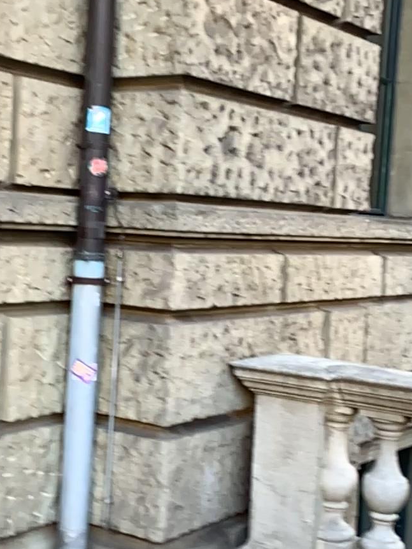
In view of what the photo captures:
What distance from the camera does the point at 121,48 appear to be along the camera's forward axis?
14.3ft

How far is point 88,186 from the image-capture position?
448 cm

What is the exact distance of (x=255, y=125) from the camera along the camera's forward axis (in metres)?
4.84

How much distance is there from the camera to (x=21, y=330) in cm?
435

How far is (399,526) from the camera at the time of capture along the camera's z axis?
14.9 feet

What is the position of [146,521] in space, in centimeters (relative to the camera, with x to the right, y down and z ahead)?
(-26, 109, 445)

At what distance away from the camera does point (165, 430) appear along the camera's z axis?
4.44 m

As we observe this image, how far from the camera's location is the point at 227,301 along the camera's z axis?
479 centimetres

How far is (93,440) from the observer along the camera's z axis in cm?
457

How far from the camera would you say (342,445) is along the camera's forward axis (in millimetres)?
4617

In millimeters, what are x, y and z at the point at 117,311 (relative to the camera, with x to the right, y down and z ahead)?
(-392, 164, 4452)
